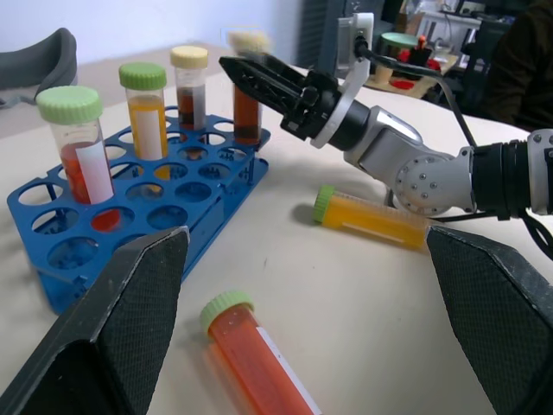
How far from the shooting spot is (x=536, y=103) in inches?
36.14

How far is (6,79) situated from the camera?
48.2 centimetres

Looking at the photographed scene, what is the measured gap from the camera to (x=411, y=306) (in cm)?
24.4

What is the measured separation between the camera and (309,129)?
298mm

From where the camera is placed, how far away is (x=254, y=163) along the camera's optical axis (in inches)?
14.78

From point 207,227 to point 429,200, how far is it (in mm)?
187

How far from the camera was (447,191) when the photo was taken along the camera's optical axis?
0.910ft

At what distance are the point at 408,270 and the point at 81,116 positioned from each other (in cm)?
25.8

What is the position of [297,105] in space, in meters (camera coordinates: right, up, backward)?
(0.018, 0.086, -0.287)

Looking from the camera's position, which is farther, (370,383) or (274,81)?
(274,81)

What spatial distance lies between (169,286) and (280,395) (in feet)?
0.379

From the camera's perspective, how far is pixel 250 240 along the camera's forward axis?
287mm

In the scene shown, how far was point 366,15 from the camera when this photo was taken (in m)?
0.265

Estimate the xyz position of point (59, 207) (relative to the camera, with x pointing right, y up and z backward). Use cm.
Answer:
(-15.3, 0.0, -23.6)

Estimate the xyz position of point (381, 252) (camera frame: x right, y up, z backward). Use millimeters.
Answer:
(89, -39, -288)

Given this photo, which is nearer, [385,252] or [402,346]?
[402,346]

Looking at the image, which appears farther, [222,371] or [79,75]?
[79,75]

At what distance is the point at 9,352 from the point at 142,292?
0.189m

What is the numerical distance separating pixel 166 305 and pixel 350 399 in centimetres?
15.2

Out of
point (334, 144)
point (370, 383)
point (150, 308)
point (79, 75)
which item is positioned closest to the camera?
point (150, 308)

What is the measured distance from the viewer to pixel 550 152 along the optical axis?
0.762ft

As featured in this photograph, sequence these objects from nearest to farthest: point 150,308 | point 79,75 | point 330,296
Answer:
1. point 150,308
2. point 330,296
3. point 79,75

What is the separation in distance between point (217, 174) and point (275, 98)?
82 mm
